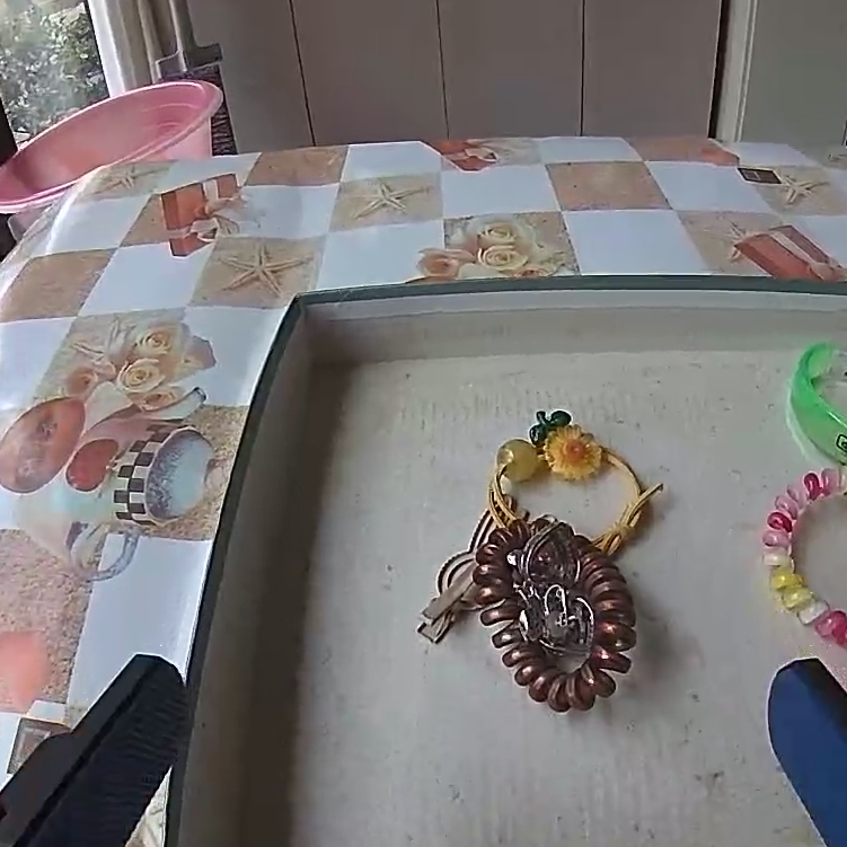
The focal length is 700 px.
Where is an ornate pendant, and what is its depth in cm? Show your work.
Location: (557, 608)
Edges: (495, 647), (619, 570)
Size in pixels = √((619 - 495)² + (647 - 570)²) = 146 px
Actual size ≈ 3.9 cm
Distance = focal length × actual size / size in pixels = 700 × 3.9 / 146 = 18.7 cm
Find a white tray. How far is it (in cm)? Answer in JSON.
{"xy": [356, 761], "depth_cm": 17.2}
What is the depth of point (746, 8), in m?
1.073
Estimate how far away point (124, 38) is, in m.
1.093
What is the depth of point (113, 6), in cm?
103.0
